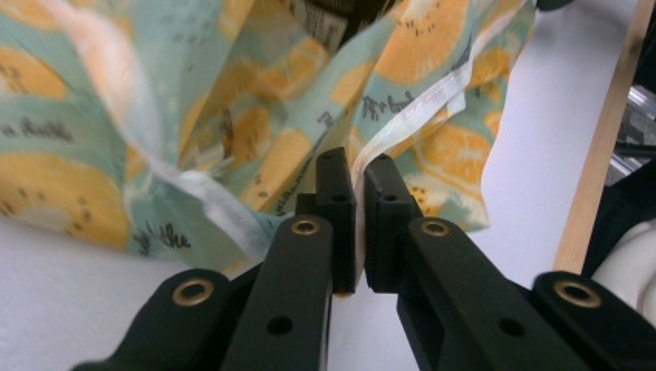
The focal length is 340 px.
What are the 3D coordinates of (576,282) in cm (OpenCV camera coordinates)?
(4.6, 1.8, 6.1)

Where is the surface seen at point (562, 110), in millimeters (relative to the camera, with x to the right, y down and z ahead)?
(153, -49, 217)

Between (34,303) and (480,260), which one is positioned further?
(34,303)

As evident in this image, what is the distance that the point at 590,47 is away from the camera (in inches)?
10.12

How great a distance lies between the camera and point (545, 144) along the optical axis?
0.200m

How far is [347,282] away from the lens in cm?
8.7

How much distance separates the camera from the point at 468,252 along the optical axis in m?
0.067

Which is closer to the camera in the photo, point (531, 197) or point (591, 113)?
point (531, 197)

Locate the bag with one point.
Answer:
(232, 99)

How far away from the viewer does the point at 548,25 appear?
25.3cm

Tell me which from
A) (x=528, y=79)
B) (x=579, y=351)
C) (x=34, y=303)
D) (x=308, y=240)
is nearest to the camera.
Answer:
(x=579, y=351)

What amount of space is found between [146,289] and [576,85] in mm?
283

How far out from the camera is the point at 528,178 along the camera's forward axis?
186mm

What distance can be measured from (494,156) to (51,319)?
0.203 metres

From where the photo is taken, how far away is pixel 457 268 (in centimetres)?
6.3

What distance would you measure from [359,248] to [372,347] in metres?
0.053

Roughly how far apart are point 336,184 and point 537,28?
0.248 meters

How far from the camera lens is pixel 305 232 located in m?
0.075
